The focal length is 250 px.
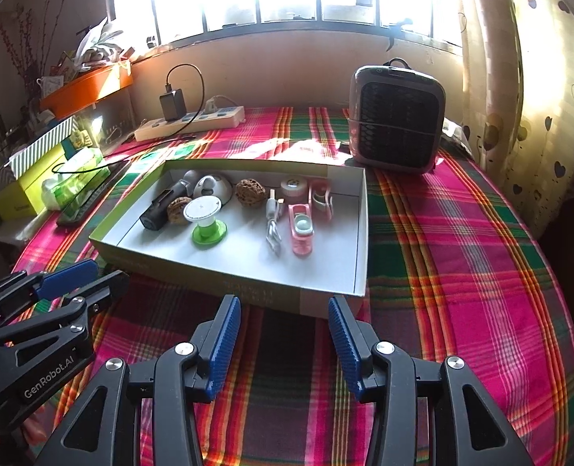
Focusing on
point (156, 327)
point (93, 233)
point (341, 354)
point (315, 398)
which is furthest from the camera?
point (93, 233)

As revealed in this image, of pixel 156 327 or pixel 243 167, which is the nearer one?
pixel 156 327

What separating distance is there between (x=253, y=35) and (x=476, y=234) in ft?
1.926

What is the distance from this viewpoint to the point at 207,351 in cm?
7.4

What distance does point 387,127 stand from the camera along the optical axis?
9.83 inches

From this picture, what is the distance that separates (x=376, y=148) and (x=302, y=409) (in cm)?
27.6

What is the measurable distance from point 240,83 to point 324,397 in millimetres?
627

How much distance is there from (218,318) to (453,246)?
218mm

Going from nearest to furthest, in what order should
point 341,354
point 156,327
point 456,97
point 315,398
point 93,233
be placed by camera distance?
1. point 341,354
2. point 315,398
3. point 156,327
4. point 93,233
5. point 456,97

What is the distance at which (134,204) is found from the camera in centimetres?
23.5

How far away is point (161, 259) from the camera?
0.155m

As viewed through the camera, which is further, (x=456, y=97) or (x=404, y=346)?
(x=456, y=97)

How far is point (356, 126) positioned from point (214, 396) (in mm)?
292

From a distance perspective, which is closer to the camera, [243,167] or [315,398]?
[315,398]

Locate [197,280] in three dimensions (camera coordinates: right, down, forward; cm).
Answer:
(-6.3, 3.3, 16.2)

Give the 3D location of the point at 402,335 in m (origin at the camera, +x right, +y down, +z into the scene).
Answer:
(0.080, 0.070, 0.145)

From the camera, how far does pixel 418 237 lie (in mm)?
209

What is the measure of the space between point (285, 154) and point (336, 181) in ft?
0.392

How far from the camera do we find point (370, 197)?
0.255 meters

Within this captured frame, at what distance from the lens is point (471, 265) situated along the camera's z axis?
7.08 inches

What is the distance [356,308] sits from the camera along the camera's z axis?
13.9 cm

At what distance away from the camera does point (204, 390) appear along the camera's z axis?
62mm

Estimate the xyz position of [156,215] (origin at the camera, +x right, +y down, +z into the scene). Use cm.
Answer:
(-13.0, -1.9, 22.0)
